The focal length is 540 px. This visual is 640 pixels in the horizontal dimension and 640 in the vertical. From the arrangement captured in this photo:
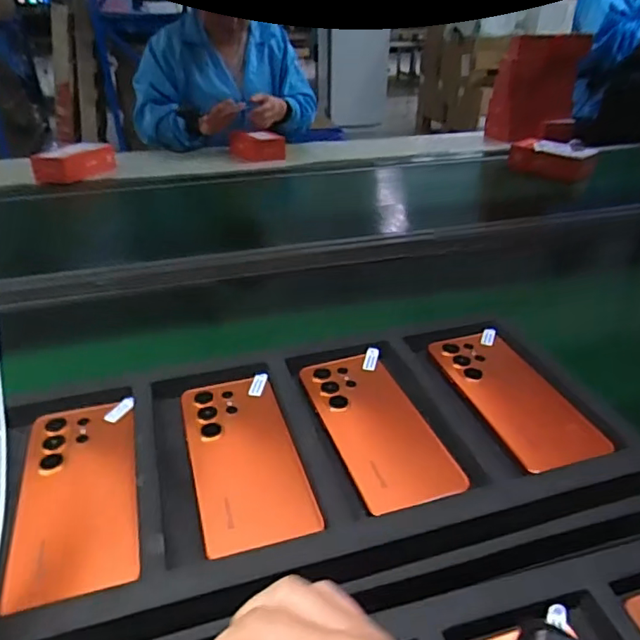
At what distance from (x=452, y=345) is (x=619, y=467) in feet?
0.579

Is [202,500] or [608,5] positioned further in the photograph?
[608,5]

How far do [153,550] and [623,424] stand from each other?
358 millimetres

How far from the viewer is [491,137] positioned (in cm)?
158.7

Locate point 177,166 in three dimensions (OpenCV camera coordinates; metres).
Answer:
(-0.373, -0.402, 1.415)

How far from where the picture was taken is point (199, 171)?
1.410 meters

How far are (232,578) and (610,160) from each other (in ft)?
5.817

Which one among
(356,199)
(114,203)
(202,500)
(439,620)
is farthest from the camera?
(356,199)

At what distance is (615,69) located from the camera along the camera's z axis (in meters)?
1.615

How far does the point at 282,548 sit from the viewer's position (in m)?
0.341

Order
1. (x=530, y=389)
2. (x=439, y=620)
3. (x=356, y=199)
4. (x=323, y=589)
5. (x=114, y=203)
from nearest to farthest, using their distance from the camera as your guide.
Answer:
(x=323, y=589), (x=439, y=620), (x=530, y=389), (x=114, y=203), (x=356, y=199)

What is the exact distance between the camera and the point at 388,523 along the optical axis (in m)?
0.348

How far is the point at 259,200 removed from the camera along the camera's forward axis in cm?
155.4

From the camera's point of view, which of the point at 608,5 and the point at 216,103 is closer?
the point at 216,103

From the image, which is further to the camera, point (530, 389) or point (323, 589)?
point (530, 389)

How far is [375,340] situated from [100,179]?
0.986m

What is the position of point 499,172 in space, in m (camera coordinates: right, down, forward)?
(0.522, -0.428, 1.571)

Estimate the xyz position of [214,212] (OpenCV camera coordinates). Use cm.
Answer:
(-31.1, -31.5, 158.9)

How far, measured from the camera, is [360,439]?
420 millimetres

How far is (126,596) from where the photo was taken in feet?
1.007

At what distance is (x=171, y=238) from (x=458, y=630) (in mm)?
1477

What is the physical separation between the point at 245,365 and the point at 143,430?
0.108 m

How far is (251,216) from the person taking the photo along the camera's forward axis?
62.23 inches
